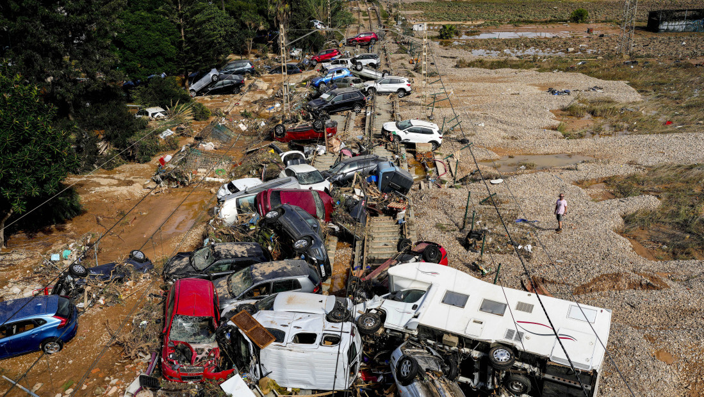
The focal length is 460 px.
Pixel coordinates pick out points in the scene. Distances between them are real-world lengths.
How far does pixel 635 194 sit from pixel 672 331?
9.83 metres

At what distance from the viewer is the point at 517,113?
1276 inches

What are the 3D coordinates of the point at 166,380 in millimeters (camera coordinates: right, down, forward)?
(-4064, 3973, 10172)

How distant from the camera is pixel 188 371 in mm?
10078

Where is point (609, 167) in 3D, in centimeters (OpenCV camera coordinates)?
(1305, -157, 2356)

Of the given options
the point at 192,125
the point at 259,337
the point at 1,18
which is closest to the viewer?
the point at 259,337

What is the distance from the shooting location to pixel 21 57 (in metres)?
23.6

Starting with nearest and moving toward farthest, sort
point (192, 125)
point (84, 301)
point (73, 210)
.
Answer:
point (84, 301) < point (73, 210) < point (192, 125)

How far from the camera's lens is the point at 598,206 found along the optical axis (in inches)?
760

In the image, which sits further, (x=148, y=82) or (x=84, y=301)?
(x=148, y=82)

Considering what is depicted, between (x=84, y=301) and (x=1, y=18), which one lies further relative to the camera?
(x=1, y=18)

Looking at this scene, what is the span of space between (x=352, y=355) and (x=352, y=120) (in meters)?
20.6

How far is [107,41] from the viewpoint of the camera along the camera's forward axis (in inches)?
1078

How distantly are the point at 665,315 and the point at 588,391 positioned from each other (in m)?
5.28

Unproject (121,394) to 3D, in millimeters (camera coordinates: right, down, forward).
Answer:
(-5177, 4393, 10438)

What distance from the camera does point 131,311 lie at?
1306 centimetres

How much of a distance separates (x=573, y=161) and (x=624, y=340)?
15.6m

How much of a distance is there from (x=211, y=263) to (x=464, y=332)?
24.6 feet

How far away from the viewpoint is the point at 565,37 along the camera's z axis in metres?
65.0

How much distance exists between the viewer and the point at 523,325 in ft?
33.8

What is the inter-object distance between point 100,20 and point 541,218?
2521 centimetres

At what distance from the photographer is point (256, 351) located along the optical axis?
993 cm

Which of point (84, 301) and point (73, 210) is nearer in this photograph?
point (84, 301)
